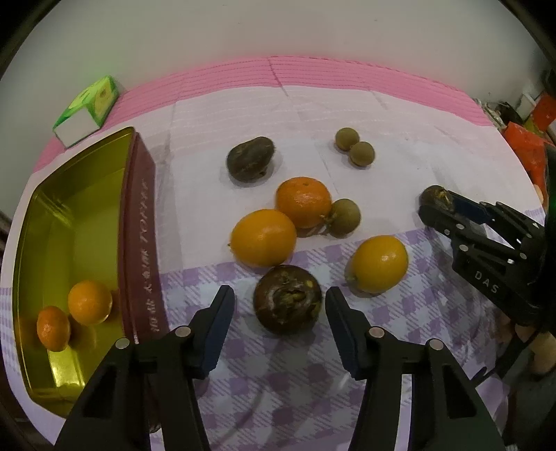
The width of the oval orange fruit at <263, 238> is 3.9 centimeters.
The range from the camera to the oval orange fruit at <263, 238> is 12.0 centimeters.
